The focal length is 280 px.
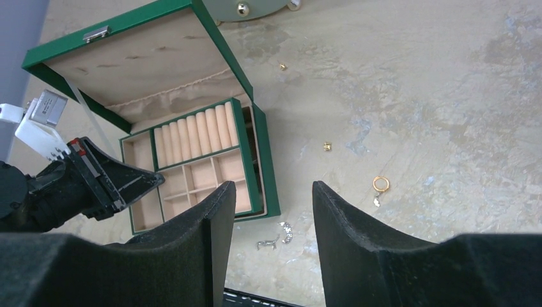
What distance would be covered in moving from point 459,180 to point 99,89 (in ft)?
1.71

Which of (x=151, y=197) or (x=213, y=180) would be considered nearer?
(x=213, y=180)

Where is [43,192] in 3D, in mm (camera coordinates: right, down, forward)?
(-239, 35, 282)

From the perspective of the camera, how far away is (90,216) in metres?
0.35

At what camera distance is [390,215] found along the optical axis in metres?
0.40

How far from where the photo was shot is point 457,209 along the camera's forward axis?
0.38 meters

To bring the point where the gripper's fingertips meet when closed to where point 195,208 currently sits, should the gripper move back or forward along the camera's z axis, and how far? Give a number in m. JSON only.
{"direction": "back", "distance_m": 0.045}

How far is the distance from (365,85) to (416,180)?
16.3 cm

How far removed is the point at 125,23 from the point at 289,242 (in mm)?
355

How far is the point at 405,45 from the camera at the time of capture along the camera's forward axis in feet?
1.41

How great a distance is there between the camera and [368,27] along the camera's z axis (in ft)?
1.47

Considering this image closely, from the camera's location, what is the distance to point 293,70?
47.2 cm

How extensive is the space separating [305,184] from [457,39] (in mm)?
314

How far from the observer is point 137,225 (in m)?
0.44

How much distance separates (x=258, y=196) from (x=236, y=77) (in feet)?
0.56

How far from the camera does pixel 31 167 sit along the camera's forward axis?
1.969 feet

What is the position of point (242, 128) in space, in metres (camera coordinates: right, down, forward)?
(-0.046, -0.040, 0.379)

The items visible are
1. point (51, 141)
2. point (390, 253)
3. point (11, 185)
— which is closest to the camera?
point (390, 253)

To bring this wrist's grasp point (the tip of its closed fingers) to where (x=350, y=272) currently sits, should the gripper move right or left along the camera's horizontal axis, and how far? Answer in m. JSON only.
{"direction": "right", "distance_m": 0.022}

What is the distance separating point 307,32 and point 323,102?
13.0cm

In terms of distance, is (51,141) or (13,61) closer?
(51,141)

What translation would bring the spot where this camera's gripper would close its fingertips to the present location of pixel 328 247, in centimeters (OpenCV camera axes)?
(2.1, 1.8, -4.6)

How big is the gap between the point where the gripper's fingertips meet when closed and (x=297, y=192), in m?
0.29

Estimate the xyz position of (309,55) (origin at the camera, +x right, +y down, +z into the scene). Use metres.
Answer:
(0.056, -0.172, 0.468)

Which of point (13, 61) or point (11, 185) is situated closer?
point (11, 185)

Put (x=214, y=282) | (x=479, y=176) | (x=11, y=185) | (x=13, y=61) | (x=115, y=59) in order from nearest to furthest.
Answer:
(x=214, y=282) < (x=11, y=185) < (x=115, y=59) < (x=479, y=176) < (x=13, y=61)

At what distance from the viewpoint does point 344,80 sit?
446 millimetres
